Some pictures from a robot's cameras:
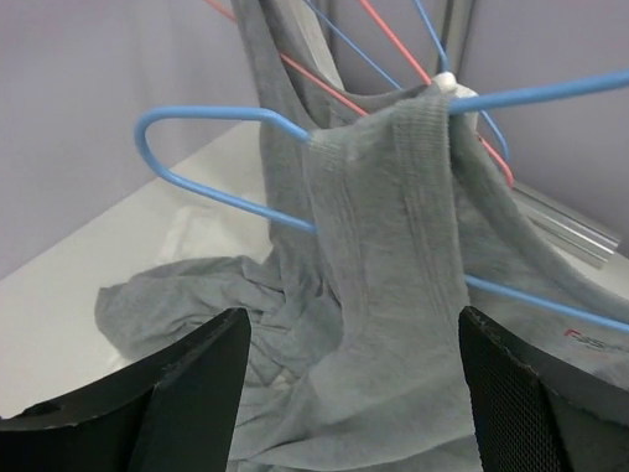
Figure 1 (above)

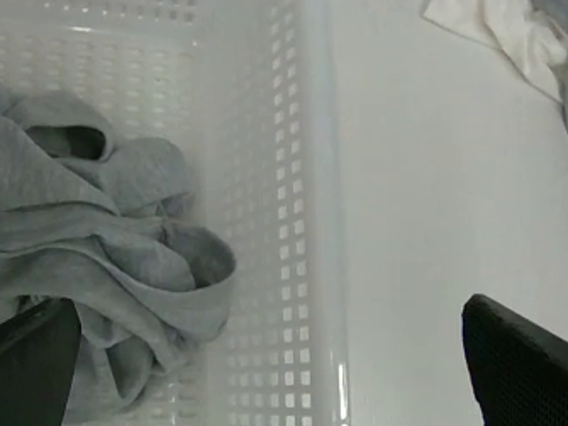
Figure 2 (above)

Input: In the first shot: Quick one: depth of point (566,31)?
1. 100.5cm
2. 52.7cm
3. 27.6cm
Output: 2.
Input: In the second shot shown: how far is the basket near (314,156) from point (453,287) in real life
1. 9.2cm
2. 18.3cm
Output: 2.
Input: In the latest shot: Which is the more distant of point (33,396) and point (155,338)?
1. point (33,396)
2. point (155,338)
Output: 2.
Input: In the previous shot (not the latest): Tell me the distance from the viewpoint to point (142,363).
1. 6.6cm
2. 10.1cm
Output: 2.
